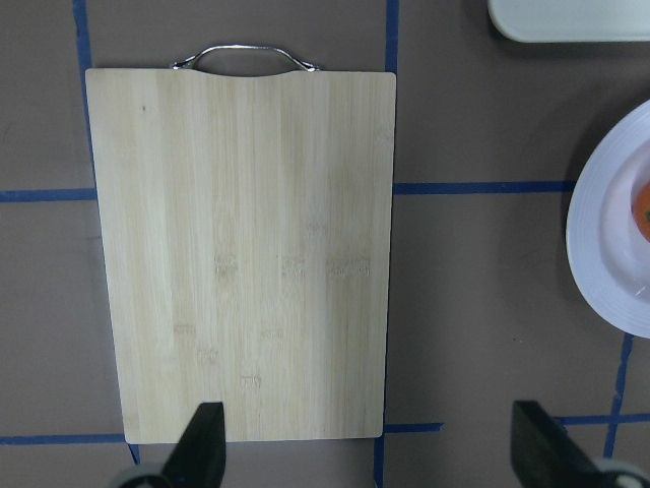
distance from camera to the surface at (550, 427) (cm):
13
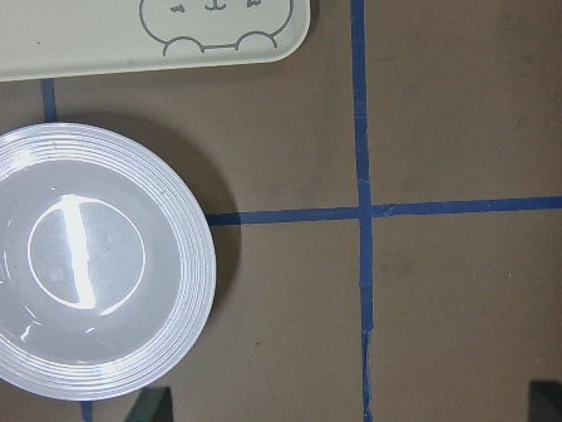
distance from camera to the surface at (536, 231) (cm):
47
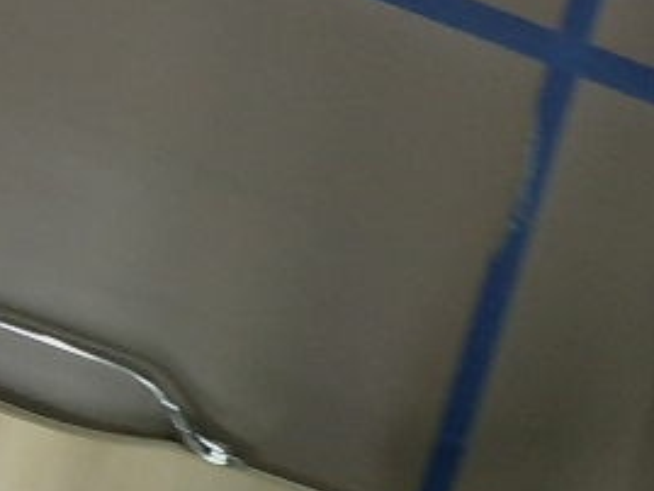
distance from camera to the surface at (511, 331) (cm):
36
